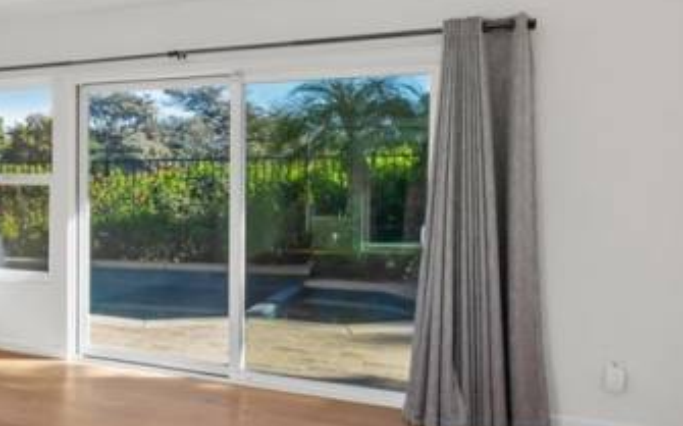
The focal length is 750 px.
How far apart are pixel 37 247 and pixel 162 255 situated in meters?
0.97

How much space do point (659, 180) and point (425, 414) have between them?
1.58 meters

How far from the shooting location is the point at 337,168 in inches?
175

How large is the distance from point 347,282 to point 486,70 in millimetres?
1393

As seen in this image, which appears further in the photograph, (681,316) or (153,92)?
(153,92)

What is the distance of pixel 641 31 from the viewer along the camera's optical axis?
400 centimetres

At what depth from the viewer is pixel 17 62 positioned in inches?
192

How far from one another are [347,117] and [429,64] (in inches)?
20.5

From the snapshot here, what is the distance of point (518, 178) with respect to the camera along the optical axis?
3.99 m

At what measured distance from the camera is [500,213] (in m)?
4.09

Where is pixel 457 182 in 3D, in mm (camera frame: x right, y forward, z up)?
(539, 4018, 161)

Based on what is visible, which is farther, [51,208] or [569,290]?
[51,208]

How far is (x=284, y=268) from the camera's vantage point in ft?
15.1

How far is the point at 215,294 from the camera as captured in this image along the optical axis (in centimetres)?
476

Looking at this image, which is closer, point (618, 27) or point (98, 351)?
point (618, 27)

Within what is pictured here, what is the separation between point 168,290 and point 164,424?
125 cm

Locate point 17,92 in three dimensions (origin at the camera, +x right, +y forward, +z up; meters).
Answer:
(-2.31, 5.01, 0.86)

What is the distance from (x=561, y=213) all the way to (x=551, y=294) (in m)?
0.41

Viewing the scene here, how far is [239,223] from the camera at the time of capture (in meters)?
4.63

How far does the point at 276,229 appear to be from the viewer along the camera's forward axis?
15.0 feet

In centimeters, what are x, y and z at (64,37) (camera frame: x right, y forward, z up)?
(-187, 480, 119)
